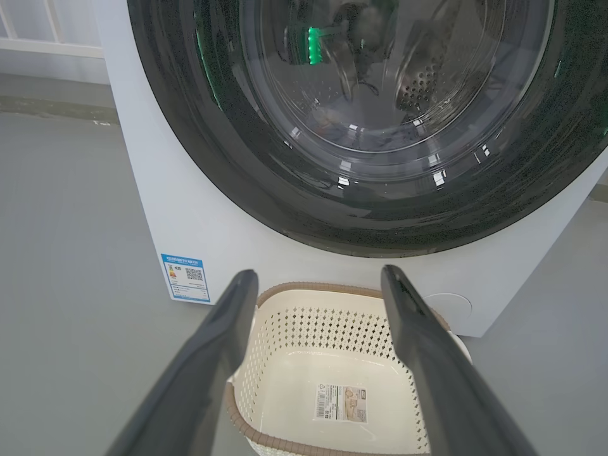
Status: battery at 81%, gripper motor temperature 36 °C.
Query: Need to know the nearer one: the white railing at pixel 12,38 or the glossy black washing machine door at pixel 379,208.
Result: The glossy black washing machine door, it seems.
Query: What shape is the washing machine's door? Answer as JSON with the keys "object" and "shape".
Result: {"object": "washing machine door", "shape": "round"}
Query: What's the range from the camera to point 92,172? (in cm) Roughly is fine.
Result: It's 85 centimeters away.
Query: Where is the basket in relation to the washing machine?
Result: The basket is next to the front of the washing machine, below its door.
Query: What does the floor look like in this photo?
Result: The floor is plain, smooth and grey.
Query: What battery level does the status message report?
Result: The battery level is 81%.
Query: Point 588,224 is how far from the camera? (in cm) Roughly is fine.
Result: Point 588,224 sits about 96 centimeters away.
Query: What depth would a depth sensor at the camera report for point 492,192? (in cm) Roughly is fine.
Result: It's 33 centimeters away.
